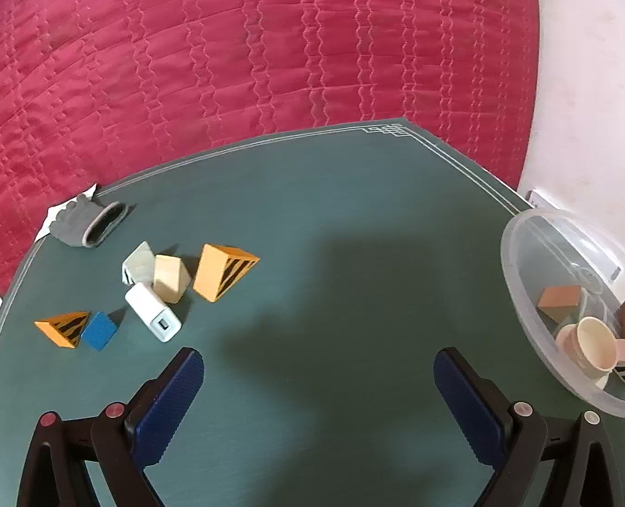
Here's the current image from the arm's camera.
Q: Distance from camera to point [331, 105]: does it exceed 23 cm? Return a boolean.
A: True
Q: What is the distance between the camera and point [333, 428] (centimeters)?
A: About 13.9 cm.
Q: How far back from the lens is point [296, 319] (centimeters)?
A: It's about 19.8 cm away.
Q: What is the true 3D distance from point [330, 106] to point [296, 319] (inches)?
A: Somewhere around 17.7 in.
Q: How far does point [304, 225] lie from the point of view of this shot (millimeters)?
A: 279 mm from the camera.
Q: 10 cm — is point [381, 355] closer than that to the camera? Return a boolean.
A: False
